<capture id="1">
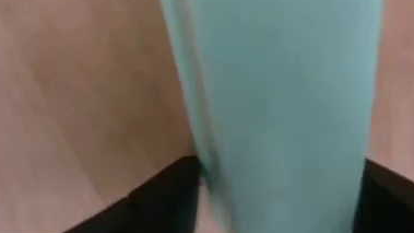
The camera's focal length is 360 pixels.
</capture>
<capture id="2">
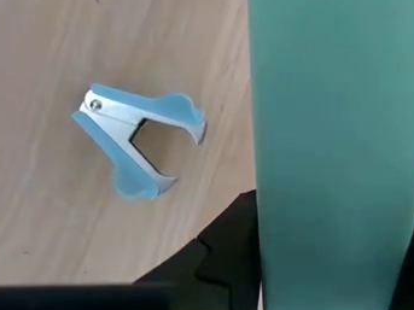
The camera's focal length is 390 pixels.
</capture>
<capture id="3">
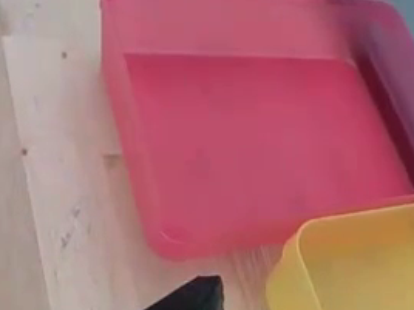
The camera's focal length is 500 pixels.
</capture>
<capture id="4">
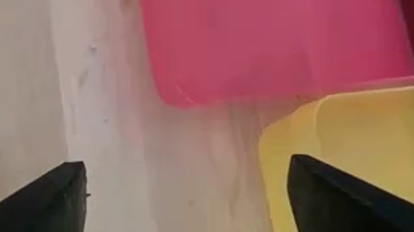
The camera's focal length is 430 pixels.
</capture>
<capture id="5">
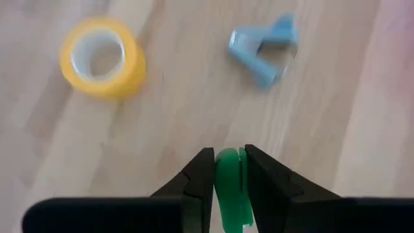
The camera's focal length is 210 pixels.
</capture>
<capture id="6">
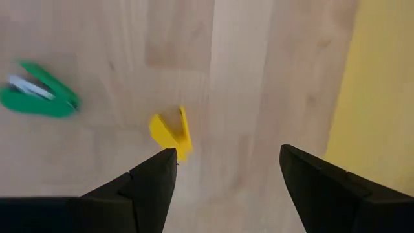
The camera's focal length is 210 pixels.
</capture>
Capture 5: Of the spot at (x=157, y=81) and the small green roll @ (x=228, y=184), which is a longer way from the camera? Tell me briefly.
The spot at (x=157, y=81) is deeper.
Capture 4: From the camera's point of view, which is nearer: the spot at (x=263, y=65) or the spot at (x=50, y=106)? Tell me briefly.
The spot at (x=50, y=106) is nearer the lens.
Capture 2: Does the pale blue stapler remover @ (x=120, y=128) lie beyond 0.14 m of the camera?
yes
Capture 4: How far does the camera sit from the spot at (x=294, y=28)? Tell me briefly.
Its depth is about 0.336 m.
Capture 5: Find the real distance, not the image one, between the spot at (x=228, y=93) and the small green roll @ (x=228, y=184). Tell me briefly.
Approximately 0.101 m.
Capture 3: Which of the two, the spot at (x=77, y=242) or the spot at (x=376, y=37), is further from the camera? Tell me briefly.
Looks like the spot at (x=376, y=37).
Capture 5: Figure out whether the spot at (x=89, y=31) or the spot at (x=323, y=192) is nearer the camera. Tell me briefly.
It looks like the spot at (x=323, y=192) is nearer.
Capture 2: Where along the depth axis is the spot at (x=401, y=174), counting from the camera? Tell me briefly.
It's about 0.058 m away.
